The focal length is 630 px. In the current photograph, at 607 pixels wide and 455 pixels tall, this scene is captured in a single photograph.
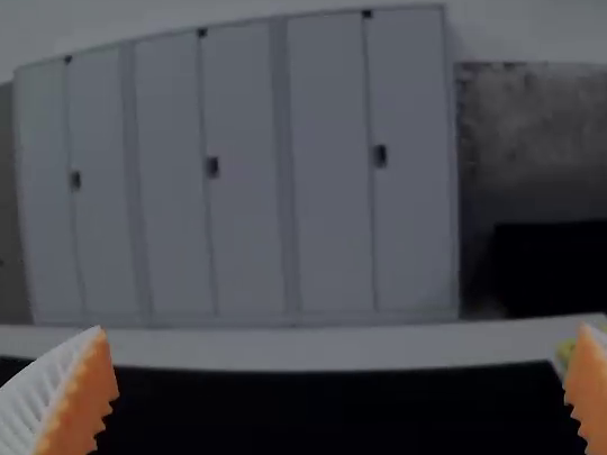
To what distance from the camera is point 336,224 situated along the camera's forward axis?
361.0cm

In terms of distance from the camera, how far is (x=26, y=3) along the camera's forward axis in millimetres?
3903

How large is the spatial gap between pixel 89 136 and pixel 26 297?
4.480 ft

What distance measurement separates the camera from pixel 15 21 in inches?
155.13

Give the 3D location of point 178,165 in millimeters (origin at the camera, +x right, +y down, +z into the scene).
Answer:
(-771, -381, 3745)

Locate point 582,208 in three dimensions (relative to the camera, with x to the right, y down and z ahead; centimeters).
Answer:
(184.8, -13.9, 377.6)

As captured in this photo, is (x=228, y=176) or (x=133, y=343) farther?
(x=228, y=176)

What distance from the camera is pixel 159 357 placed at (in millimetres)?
1065

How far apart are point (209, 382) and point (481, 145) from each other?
327.9 cm

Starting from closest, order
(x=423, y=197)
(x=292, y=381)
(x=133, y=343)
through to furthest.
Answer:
(x=292, y=381) → (x=133, y=343) → (x=423, y=197)

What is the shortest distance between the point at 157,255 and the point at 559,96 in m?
2.794

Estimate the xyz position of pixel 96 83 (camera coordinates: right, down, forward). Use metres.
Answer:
(-1.372, -0.952, 3.773)

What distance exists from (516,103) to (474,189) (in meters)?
0.632

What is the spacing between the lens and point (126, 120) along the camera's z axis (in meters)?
3.768

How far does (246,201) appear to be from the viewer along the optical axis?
369.4cm

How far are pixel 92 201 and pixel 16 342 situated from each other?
2861 mm

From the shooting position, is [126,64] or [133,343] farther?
[126,64]

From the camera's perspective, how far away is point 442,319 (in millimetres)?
3556

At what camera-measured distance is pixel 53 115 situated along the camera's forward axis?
3.875 meters

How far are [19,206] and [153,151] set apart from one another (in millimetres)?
1202

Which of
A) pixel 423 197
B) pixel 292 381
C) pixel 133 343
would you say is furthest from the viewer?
pixel 423 197

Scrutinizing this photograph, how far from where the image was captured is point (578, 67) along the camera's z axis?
3.610 metres

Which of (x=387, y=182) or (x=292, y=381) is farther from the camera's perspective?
(x=387, y=182)
